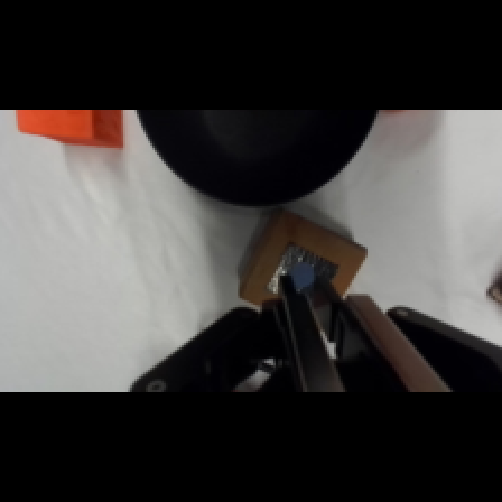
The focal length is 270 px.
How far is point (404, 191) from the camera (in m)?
0.266
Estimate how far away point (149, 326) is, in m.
0.295
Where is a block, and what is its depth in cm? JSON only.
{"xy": [90, 128], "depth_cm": 20.6}
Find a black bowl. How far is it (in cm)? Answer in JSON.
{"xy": [240, 157], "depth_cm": 25.5}
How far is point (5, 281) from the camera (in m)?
0.283
